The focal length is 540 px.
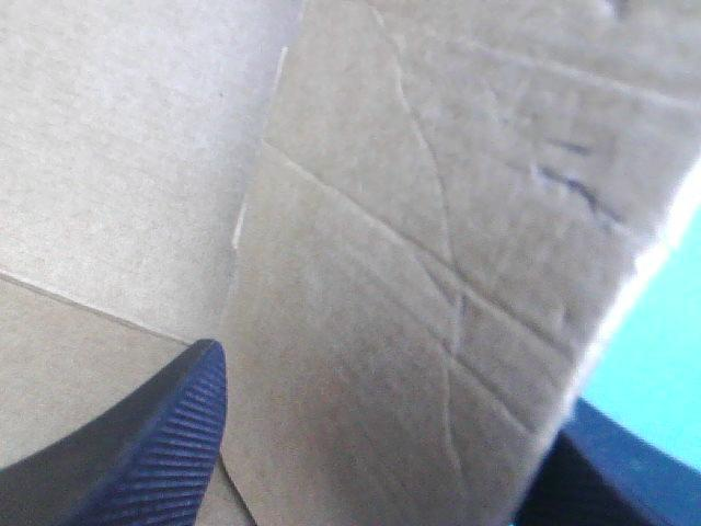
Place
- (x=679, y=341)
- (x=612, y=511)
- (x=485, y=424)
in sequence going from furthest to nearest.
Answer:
(x=679, y=341) > (x=485, y=424) > (x=612, y=511)

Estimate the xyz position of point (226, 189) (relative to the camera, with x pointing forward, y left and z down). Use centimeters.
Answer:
(20.2, 4.6, -1.8)

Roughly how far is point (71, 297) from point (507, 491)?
182mm

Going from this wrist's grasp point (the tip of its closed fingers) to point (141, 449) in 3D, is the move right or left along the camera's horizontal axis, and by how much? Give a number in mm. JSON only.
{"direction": "left", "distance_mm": 31}

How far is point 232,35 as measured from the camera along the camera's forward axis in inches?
7.68

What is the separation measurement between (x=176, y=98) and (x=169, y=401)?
0.139 meters

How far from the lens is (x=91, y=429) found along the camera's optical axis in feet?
0.269

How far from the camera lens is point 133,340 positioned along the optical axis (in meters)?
0.207

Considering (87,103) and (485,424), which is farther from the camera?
(87,103)

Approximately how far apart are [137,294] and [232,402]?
0.072 metres

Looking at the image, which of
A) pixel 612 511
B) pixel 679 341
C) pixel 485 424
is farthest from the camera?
pixel 679 341

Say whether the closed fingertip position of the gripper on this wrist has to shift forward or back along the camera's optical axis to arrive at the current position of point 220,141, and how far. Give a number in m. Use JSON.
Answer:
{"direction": "forward", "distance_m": 0.078}

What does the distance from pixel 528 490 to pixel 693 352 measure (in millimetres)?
139

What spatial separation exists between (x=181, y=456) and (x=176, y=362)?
0.060 ft

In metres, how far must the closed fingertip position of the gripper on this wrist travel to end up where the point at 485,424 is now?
0.037

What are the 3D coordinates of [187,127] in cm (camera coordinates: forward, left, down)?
(20.1, 6.0, -4.1)

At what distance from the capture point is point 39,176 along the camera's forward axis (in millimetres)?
207

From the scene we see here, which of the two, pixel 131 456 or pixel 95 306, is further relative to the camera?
pixel 95 306

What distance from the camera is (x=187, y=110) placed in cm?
20.0

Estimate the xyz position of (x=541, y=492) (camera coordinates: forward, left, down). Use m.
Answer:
(0.089, -0.031, 0.042)

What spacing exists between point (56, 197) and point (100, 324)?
51mm

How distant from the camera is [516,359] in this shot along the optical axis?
89 millimetres

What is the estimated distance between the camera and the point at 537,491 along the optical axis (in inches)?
3.72

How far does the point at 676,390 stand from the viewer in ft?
0.640

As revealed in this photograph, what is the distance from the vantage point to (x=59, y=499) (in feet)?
0.206

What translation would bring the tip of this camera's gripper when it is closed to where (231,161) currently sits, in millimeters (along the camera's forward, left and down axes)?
(78, 45, -60)

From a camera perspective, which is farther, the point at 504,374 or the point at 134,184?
the point at 134,184
